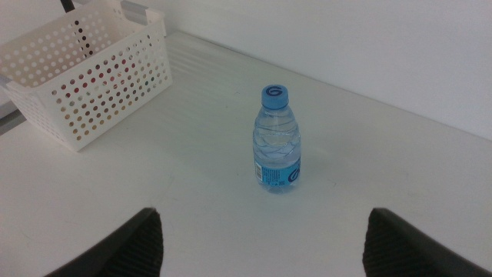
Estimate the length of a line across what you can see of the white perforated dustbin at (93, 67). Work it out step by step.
Actual size ≈ 22.1 cm
Edges: (59, 18), (127, 116)
Apparent size = √((127 − 59)² + (116 − 18)²) = 119 px
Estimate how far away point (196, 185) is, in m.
0.529
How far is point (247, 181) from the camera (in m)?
0.526
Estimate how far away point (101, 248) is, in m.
0.087
